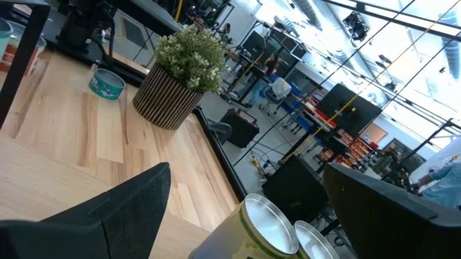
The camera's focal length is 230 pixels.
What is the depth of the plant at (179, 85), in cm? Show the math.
Physical span ~ 23.4 cm
Opposite edges: (161, 127), (205, 28)
Span in pixels = sqrt((205 - 161)**2 + (127 - 28)**2) = 108 px
Distance from the camera = focal length * physical span / span in pixels = 230 * 23.4 / 108 = 49.8 cm
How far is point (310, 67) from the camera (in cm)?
434.7
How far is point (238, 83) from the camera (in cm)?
431.9
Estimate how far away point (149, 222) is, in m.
0.08
